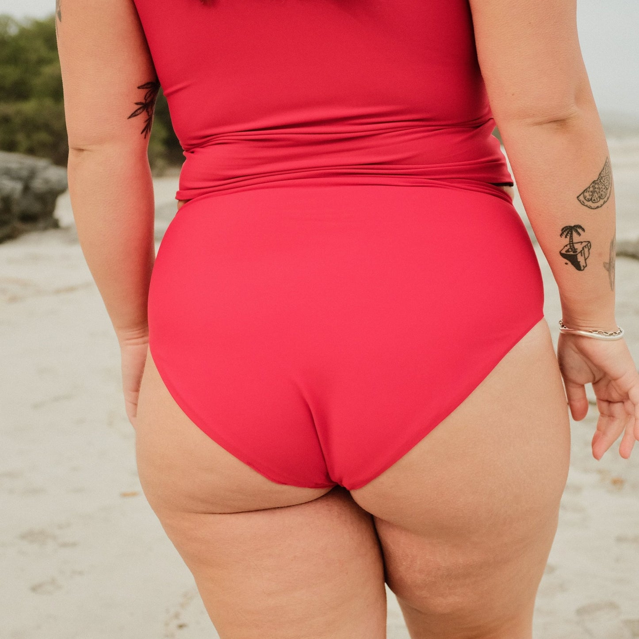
the high-waisted swim bottom seen at x=337, y=319 depth estimate (cm): 101.1
the silver chain bracelet depth estimate (cm): 114.8
the point at x=355, y=276 depth estimate (cm): 101.1
the point at x=434, y=12 depth estimate (cm): 102.2
the point at x=278, y=94 depth estimate (cm): 105.6
the point at x=617, y=387 depth estimate (cm): 118.7
